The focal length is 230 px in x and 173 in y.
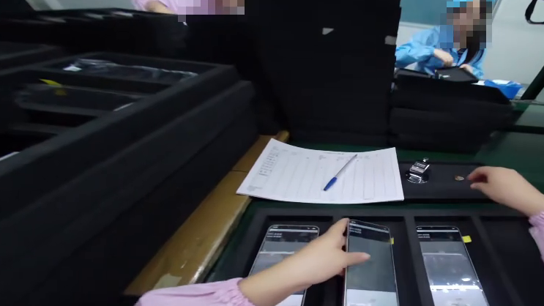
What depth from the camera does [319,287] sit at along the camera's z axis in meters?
0.253

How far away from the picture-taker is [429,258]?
25.2 cm

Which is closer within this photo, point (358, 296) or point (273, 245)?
point (358, 296)

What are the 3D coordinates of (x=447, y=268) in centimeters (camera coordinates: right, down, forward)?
(22.3, 20.6, 23.0)

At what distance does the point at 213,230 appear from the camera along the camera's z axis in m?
0.394

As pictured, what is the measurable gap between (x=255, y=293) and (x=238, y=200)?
0.814 ft

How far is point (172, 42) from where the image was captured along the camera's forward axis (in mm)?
931

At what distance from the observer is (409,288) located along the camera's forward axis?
21.8cm

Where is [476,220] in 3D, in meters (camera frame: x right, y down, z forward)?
(0.317, 0.135, 0.277)

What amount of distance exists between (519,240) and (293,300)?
34.5 centimetres

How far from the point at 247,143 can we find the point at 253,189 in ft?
0.571

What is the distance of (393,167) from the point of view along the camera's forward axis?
44.6 cm

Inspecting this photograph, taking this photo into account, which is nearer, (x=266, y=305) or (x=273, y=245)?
(x=266, y=305)

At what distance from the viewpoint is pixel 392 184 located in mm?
400

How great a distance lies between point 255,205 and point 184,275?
6.19 inches

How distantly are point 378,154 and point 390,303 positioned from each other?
396 millimetres

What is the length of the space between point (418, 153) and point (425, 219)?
30.3 cm

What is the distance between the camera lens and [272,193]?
0.450 metres

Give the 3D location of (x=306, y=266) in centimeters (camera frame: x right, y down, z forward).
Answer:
(2.5, 14.4, 21.6)

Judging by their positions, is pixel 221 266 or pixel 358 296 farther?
pixel 221 266

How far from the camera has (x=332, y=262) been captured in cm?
22.3
